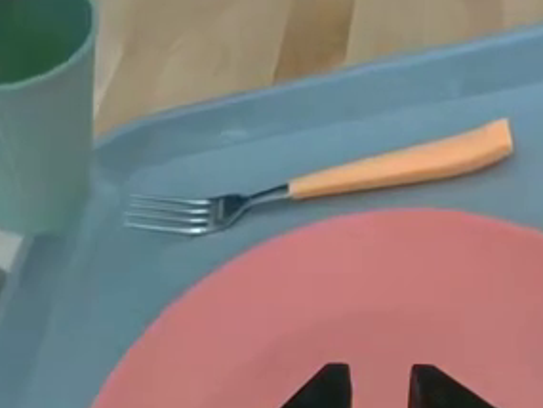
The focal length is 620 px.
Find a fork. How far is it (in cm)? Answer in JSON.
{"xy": [458, 155], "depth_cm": 28.9}
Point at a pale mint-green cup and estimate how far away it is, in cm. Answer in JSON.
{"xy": [0, 102], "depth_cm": 21.8}
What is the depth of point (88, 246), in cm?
35.7
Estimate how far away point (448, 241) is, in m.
0.261
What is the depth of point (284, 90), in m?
0.347
